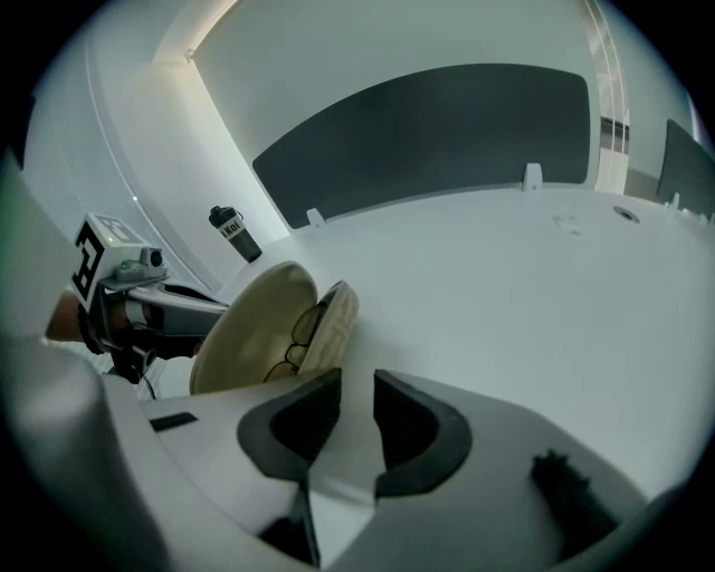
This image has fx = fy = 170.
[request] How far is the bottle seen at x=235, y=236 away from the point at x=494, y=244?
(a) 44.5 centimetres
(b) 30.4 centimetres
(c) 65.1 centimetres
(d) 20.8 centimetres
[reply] c
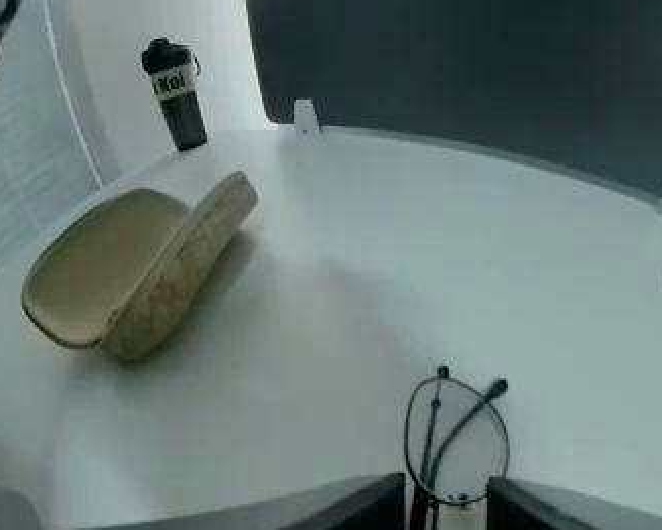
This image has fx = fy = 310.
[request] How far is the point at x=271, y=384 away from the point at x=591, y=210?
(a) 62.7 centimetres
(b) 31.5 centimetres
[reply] b
